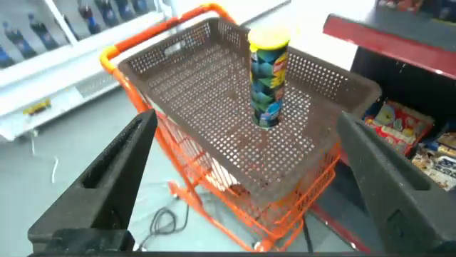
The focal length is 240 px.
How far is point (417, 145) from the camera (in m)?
0.641
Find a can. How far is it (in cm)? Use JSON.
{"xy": [268, 38], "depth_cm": 38.1}
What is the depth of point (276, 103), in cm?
47.0
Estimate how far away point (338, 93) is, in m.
0.532
